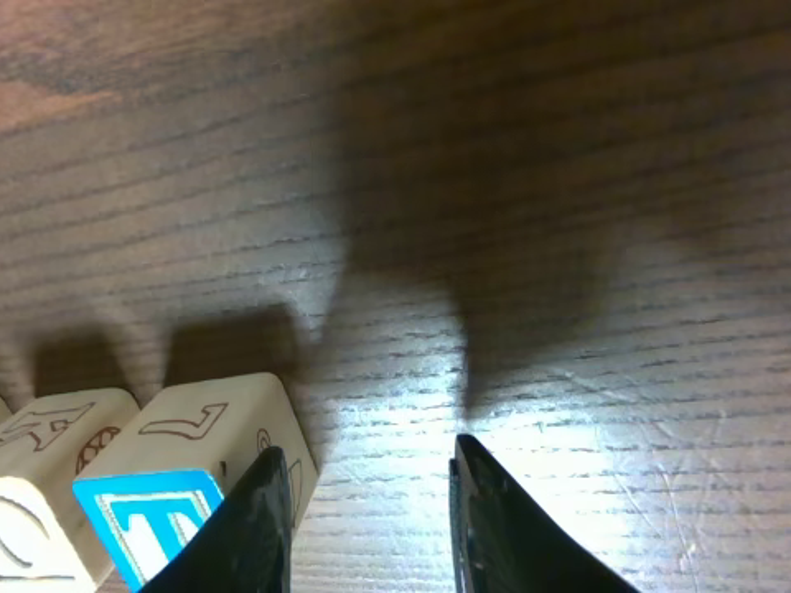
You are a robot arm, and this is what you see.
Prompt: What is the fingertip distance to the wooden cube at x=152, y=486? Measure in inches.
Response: 1.4

